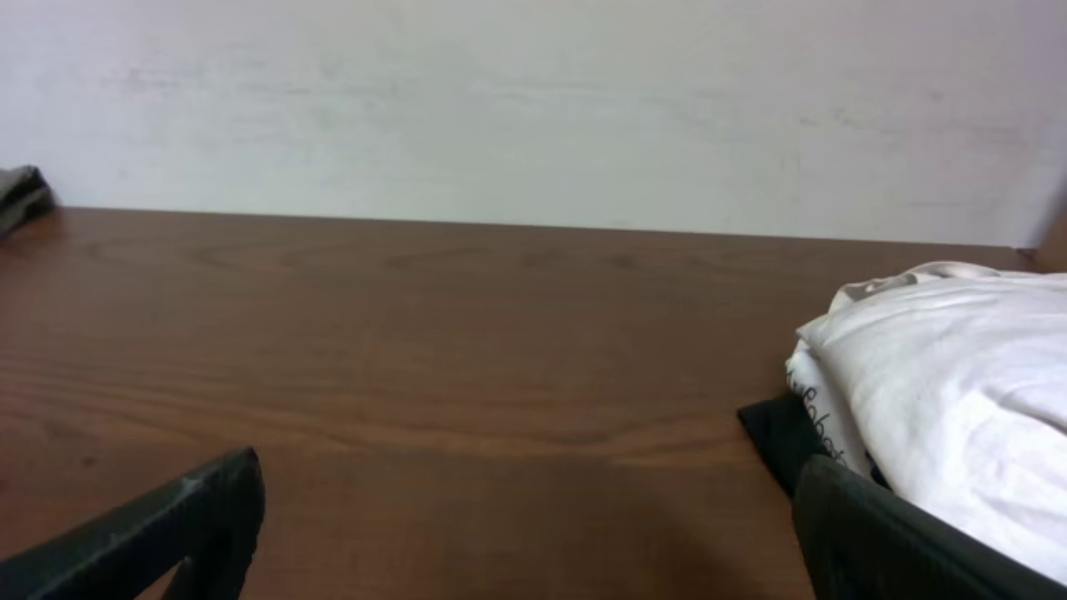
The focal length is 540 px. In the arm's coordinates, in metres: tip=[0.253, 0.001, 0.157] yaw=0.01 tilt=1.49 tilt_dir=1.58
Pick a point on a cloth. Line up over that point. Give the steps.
Cloth: at (939, 347)
Spot straight below the gripper: below the picture
Gap right in the picture ≈ 0.180 m
Gap up in the picture ≈ 0.133 m
Picture right, in the arm's axes = (cos(yaw), sin(yaw)) = (cos(0.01), sin(0.01)) = (1.000, 0.010)
Picture up, in the arm's axes = (-sin(yaw), cos(yaw)) = (-0.010, 1.000)
Move = gap right * picture right + gap up * picture up = 0.180 * (1.000, 0.010) + 0.133 * (-0.010, 1.000) = (0.179, 0.135) m
New position = tip + move = (0.253, 0.001) + (0.179, 0.135) = (0.432, 0.136) m
Length of the move = sqrt(0.179^2 + 0.135^2) = 0.224 m
Lined up before moving (within 0.02 m)? 0.224 >= 0.02, so no
